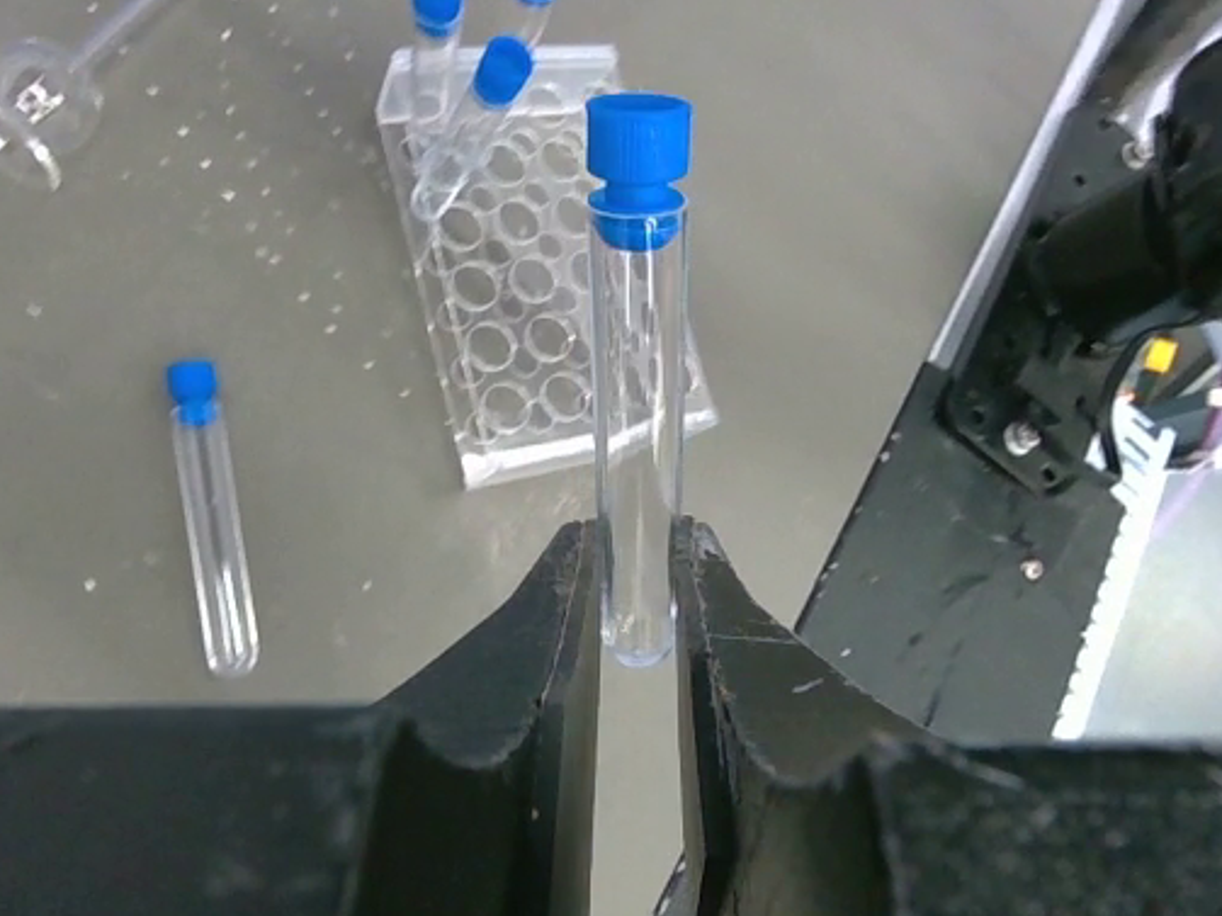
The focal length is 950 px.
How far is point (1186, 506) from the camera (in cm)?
42.4
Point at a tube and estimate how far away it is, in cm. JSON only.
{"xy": [637, 132], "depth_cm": 10.7}
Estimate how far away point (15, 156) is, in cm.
26.9
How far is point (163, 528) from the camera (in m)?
0.263
